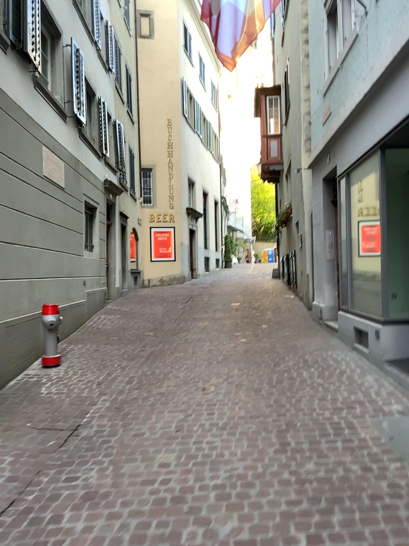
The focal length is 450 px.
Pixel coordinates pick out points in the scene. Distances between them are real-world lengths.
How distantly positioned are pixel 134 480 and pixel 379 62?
4.03 metres

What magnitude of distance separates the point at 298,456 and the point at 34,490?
1662 millimetres

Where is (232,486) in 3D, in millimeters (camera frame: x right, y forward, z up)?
(165, 2596, -1264)

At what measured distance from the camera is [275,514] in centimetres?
229

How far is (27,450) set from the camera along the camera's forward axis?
331 centimetres

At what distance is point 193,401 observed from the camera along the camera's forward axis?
4.09 meters

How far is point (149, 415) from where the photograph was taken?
3803 mm

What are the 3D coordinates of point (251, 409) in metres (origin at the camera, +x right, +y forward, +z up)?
(0.40, 3.76, -1.19)

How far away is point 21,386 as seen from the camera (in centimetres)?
472

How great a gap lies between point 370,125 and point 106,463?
419 cm

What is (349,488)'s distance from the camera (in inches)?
97.0

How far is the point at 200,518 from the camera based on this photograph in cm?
232

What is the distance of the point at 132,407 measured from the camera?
403 centimetres

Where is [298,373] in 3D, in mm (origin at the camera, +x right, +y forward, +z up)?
(987, 4688, -1106)

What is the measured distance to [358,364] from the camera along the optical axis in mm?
4926

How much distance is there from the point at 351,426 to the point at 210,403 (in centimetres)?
124
